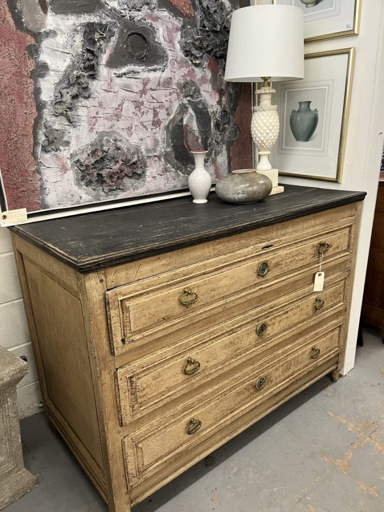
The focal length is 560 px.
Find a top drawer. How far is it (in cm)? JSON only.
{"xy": [209, 289], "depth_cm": 185.3}
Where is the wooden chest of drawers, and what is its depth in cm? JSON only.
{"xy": [181, 326], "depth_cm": 181.7}
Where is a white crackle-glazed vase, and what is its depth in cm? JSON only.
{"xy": [199, 178], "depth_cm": 214.9}
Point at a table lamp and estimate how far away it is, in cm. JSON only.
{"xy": [266, 64], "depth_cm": 211.3}
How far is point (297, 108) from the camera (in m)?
2.44
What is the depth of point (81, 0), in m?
1.95
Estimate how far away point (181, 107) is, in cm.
225.8
